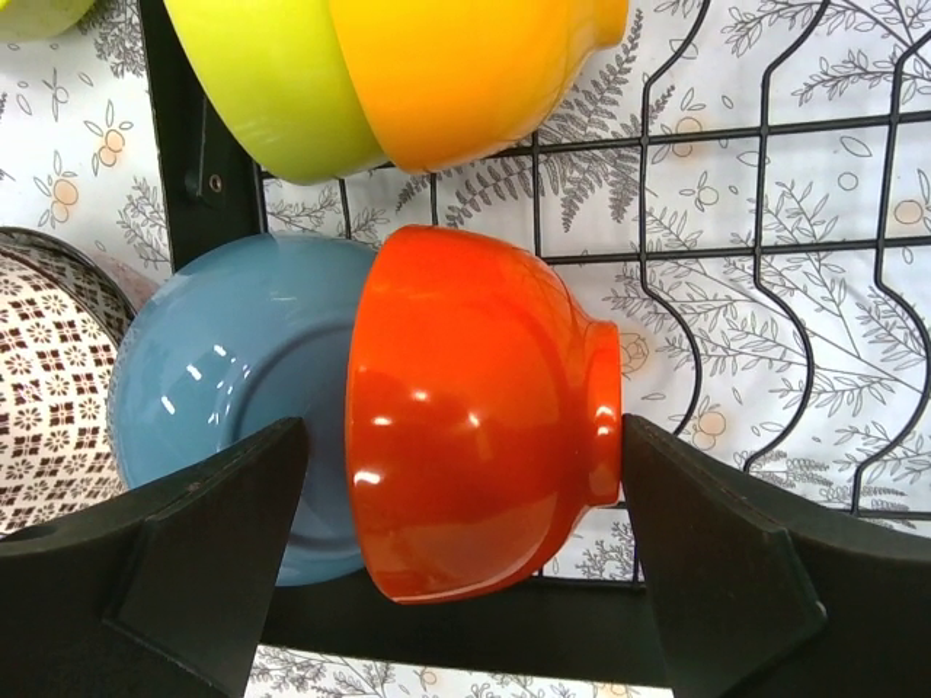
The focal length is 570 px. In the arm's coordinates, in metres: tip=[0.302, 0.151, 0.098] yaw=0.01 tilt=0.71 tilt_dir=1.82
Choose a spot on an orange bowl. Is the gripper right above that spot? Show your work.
Orange bowl: pixel (483, 393)
Spot straight below the gripper: (460, 428)
Error right in the picture: about 0.009 m
Error up in the picture: about 0.014 m
Picture right, in the arm's axes = (cos(yaw), sin(yaw)) = (cos(0.01), sin(0.01)) = (1.000, 0.010)
Picture up, in the arm's axes = (-sin(yaw), cos(yaw)) = (-0.010, 1.000)
Move = error right * picture right + error up * picture up = 0.009 * (1.000, 0.010) + 0.014 * (-0.010, 1.000) = (0.009, 0.014) m
New position = tip + move = (0.302, 0.151) + (0.009, 0.014) = (0.311, 0.165) m
Distance to move = sqrt(0.009^2 + 0.014^2) = 0.017 m
Lined up (within 0.02 m)? 0.017 < 0.02, so yes
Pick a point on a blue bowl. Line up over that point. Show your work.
Blue bowl: pixel (237, 348)
Spot straight below the gripper: (460, 428)
Error right in the picture: about -0.053 m
Error up in the picture: about 0.022 m
Picture right, in the arm's axes = (cos(yaw), sin(yaw)) = (cos(0.01), sin(0.01)) = (1.000, 0.010)
Picture up, in the arm's axes = (-sin(yaw), cos(yaw)) = (-0.010, 1.000)
Move = error right * picture right + error up * picture up = -0.053 * (1.000, 0.010) + 0.022 * (-0.010, 1.000) = (-0.053, 0.021) m
New position = tip + move = (0.302, 0.151) + (-0.053, 0.021) = (0.249, 0.172) m
Distance to move = sqrt((-0.053)^2 + 0.021^2) = 0.057 m
Already lined up (within 0.02 m)? 0.057 >= 0.02, so no
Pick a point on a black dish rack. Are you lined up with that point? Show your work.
Black dish rack: pixel (214, 188)
Spot straight below the gripper: (460, 428)
Error right in the picture: about -0.085 m
Error up in the picture: about 0.065 m
Picture right, in the arm's axes = (cos(yaw), sin(yaw)) = (cos(0.01), sin(0.01)) = (1.000, 0.010)
Picture up, in the arm's axes = (-sin(yaw), cos(yaw)) = (-0.010, 1.000)
Move = error right * picture right + error up * picture up = -0.085 * (1.000, 0.010) + 0.065 * (-0.010, 1.000) = (-0.086, 0.064) m
New position = tip + move = (0.302, 0.151) + (-0.086, 0.064) = (0.216, 0.215) m
Distance to move = sqrt((-0.086)^2 + 0.064^2) = 0.107 m
Lined up (within 0.02 m)? 0.107 >= 0.02, so no
